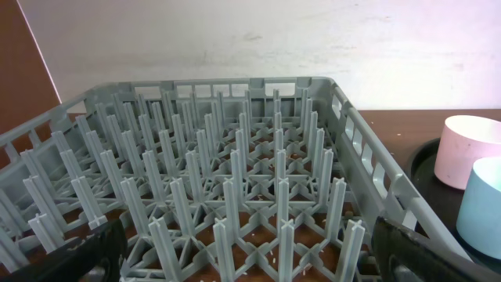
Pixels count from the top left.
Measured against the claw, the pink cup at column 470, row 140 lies right.
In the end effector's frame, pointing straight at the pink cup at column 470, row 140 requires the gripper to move down.
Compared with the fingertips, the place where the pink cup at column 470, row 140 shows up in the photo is higher.
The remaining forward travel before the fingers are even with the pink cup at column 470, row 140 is 8.2 inches.
